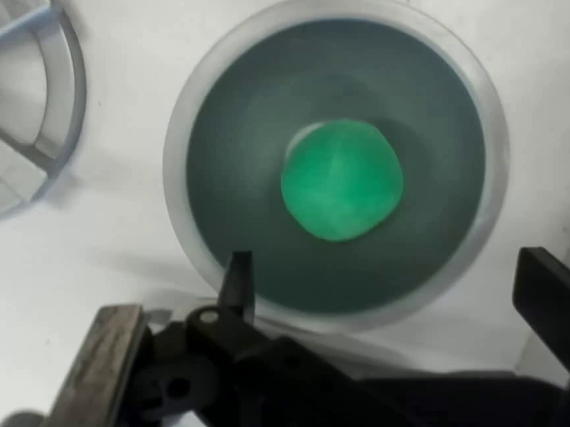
<question>how about the point near x=342, y=180, is it farther than 50 centimeters from the camera
(Y/N)</question>
<answer>N</answer>
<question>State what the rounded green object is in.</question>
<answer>The rounded green object is in the round grey basin.</answer>
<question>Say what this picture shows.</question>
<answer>A rounded green object sits inside a round grey basin on a white surface, with black gripper parts in the foreground.</answer>
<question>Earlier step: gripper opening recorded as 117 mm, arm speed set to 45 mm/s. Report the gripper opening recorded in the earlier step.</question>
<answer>The recorded gripper opening was 117 mm.</answer>
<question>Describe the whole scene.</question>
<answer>A round basin with a dark grey inside and a lighter rim rests on a white surface, holding a rounded green object. Part of a grey, curved object with spokes shows at the upper left. Black gripper parts reach in along the bottom and right of the view.</answer>
